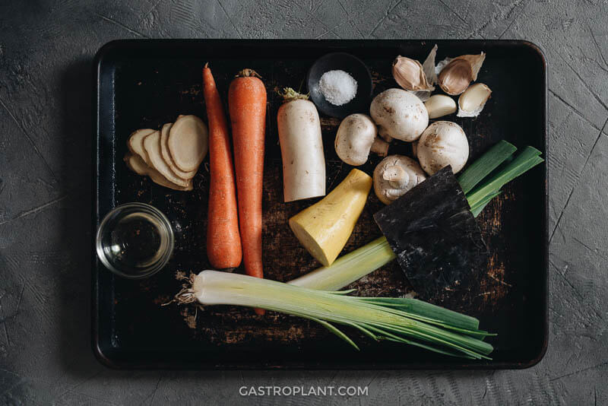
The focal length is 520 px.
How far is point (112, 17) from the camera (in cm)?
49.7
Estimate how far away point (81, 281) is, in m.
0.492
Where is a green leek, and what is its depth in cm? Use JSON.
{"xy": [346, 312], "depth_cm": 44.9}
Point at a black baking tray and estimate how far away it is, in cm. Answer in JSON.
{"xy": [281, 336], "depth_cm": 47.6}
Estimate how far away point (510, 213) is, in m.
0.482
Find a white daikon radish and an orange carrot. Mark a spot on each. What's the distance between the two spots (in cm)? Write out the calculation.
White daikon radish: at (301, 147), depth ≈ 45.8 cm
Orange carrot: at (248, 163), depth ≈ 46.9 cm
Difference across the image ≈ 4.9 cm
Depth difference = 46.9 - 45.8 = 1.1 cm
Distance = √(difference across the image² + depth difference²) = √(4.9² + 1.1²) = 5.0 cm
